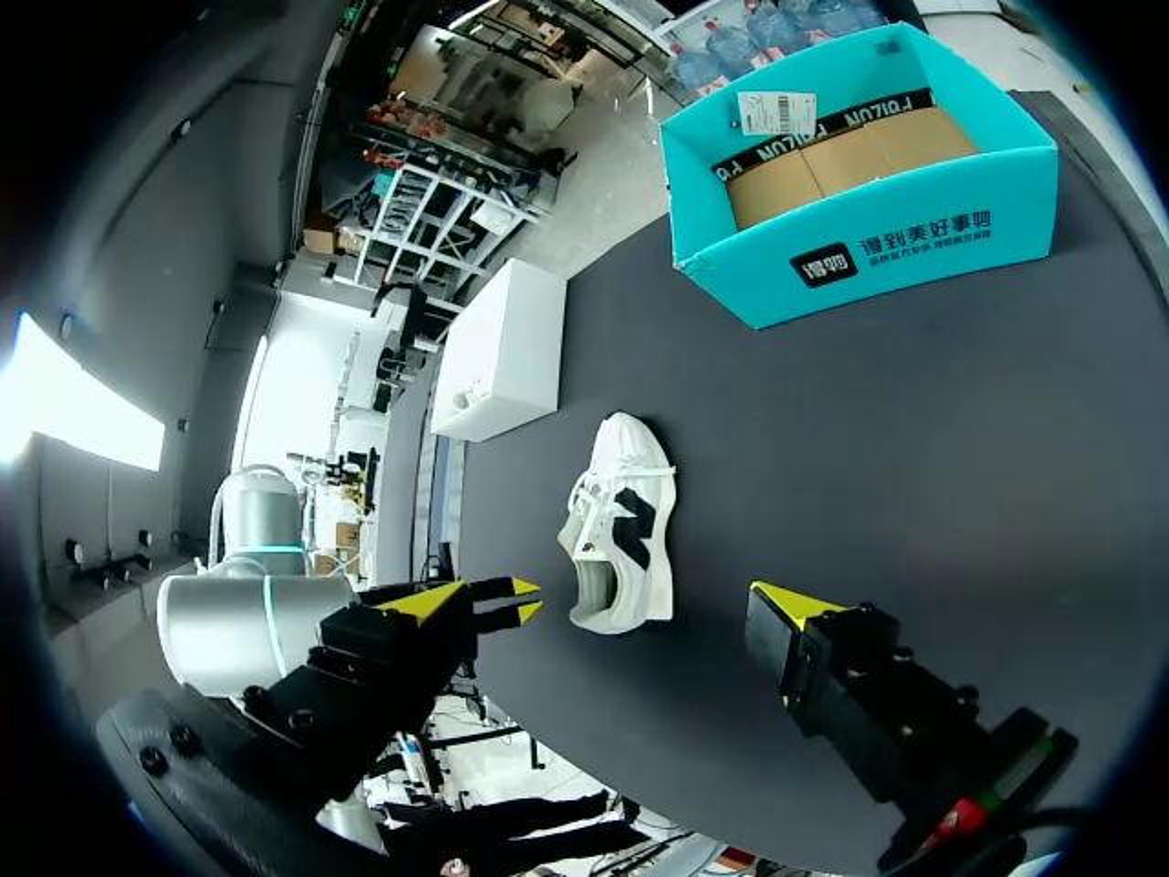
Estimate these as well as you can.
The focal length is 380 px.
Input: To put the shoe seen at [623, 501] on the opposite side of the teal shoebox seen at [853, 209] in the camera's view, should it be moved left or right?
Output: Right.
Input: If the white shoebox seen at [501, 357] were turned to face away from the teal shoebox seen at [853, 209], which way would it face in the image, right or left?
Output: Left.
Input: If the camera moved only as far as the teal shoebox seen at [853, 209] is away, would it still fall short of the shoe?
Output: Yes.
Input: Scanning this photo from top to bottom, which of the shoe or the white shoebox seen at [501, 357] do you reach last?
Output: The shoe.
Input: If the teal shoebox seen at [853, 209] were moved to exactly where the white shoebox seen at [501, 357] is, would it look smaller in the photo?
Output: Yes.
